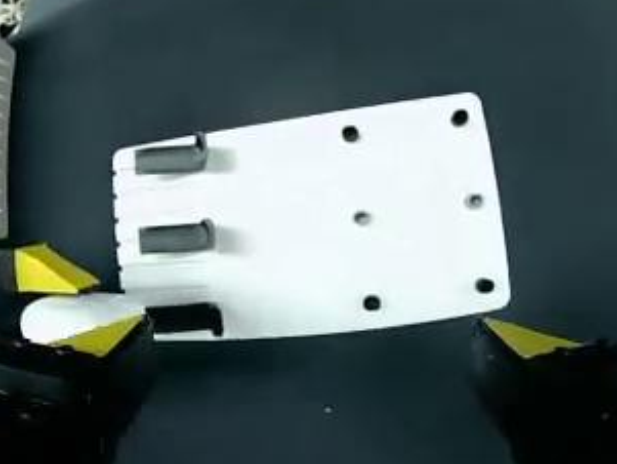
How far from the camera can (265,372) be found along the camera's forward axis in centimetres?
32.2

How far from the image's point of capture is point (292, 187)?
313 millimetres

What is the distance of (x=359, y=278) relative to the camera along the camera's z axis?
30.4 centimetres

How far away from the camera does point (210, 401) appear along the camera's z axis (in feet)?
1.08

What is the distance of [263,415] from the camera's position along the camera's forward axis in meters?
0.32

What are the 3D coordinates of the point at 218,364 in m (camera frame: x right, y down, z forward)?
(-0.071, 0.107, 0.328)

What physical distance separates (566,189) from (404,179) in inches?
5.05

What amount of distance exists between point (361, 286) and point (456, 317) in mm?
73

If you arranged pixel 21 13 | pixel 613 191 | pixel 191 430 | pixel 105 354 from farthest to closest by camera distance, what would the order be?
pixel 21 13
pixel 191 430
pixel 613 191
pixel 105 354

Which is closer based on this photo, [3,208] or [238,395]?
[238,395]

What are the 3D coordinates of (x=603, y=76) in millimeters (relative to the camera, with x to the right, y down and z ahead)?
(245, -118, 279)

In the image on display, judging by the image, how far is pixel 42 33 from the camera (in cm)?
37.5

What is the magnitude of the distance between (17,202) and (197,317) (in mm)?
245

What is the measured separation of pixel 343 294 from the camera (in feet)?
1.00

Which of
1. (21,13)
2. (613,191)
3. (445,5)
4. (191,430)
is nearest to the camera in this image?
(613,191)

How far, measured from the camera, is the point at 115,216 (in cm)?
33.9

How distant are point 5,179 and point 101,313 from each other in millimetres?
326

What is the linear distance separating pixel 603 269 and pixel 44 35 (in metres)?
0.58

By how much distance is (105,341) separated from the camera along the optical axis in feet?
0.28

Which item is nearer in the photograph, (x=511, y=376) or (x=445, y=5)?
(x=511, y=376)

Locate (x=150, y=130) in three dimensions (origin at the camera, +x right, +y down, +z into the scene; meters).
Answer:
(-0.135, -0.083, 0.343)

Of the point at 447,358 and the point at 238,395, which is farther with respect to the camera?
the point at 238,395

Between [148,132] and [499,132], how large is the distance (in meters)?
0.28
